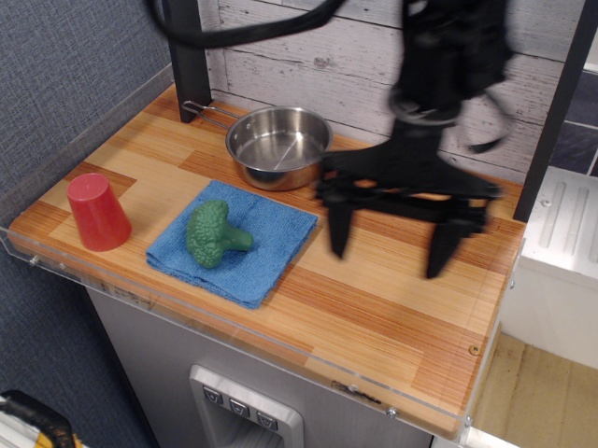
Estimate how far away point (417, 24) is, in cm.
26.3
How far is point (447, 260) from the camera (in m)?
0.330
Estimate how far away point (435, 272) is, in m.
0.338
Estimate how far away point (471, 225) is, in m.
0.320
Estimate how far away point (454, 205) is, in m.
0.314
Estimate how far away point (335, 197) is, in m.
0.317
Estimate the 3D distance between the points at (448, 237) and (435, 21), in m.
0.116
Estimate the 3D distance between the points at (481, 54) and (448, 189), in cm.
7.6
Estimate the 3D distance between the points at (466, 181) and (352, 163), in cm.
6.2
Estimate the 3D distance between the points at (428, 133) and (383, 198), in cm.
5.3
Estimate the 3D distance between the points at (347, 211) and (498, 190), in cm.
8.2
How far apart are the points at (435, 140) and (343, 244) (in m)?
0.090
